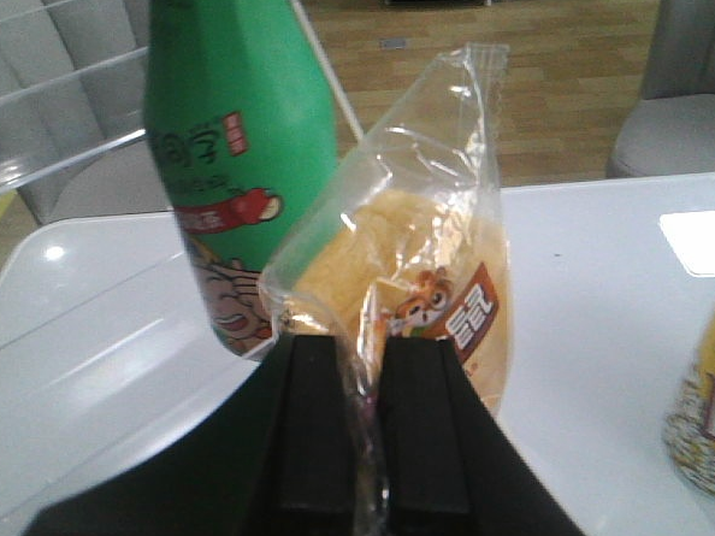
From the camera's viewpoint, is pixel (x=628, y=514) closer in than pixel (x=542, y=351)?
yep
Is pixel (x=346, y=234) nearer the camera than pixel (x=628, y=169) is?
yep
What distance separates pixel (x=707, y=522) from the camera?
39.3 centimetres from the camera.
For this image, determine the depth of pixel (x=100, y=229).
Close to 64.9 centimetres.
Not the pixel distance, the real one: how far is pixel (x=707, y=522) from pixel (x=542, y=351)?
Approximately 16.1 centimetres.
Roughly how far is pixel (x=100, y=229) from pixel (x=628, y=514) in the actual scene?
Estimated: 56.2 centimetres.
What's the z-distance of pixel (x=314, y=248) from the camera?
Pixel (x=314, y=248) sits about 15.5 centimetres away.
